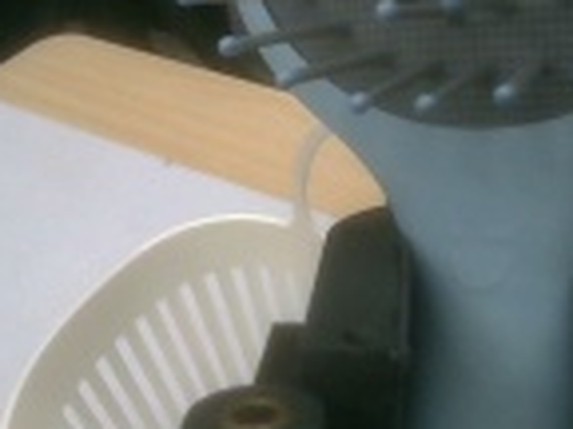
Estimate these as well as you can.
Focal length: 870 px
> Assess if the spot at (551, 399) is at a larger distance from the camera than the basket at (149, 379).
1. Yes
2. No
2
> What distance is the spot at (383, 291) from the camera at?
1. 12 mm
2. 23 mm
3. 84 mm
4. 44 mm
3
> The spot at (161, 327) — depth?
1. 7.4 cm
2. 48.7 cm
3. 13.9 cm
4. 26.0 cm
4
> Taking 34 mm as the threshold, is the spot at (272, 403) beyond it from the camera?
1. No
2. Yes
2
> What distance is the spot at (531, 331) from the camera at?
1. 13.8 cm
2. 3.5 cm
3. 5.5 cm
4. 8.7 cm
4
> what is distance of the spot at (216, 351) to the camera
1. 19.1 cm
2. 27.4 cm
2
